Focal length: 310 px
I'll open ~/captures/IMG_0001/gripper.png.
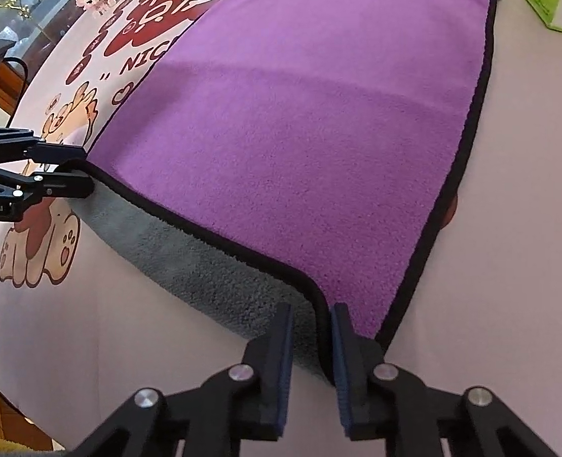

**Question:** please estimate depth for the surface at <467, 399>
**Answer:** 2.4 inches

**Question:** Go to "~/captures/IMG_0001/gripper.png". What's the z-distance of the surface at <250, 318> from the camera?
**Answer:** 5.9 inches

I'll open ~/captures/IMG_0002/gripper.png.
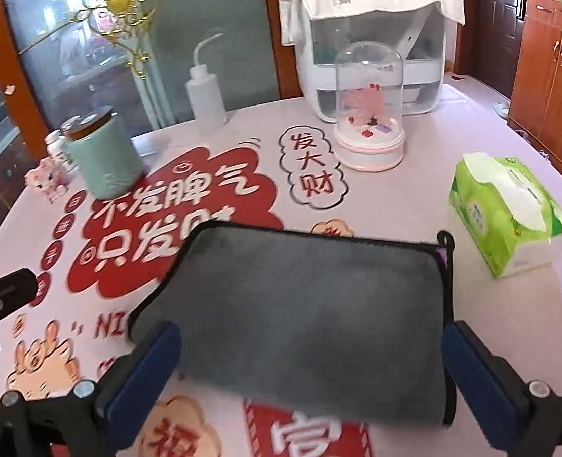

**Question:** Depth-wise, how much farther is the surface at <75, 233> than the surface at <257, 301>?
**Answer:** 5.7 inches

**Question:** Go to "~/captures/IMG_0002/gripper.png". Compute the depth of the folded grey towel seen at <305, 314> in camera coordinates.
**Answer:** 11.1 inches

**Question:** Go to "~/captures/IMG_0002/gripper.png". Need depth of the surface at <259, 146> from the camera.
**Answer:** 20.2 inches

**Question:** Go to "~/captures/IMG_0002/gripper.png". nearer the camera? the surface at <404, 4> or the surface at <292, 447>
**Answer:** The surface at <292, 447>

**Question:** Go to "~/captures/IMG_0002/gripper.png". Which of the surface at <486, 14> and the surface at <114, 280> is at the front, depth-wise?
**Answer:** The surface at <114, 280>

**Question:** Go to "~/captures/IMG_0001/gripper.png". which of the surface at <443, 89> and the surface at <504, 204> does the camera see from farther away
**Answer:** The surface at <443, 89>

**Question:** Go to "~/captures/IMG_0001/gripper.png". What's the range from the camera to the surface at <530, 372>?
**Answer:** 4.0 inches

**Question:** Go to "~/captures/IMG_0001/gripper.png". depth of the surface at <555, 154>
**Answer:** 5.0 inches

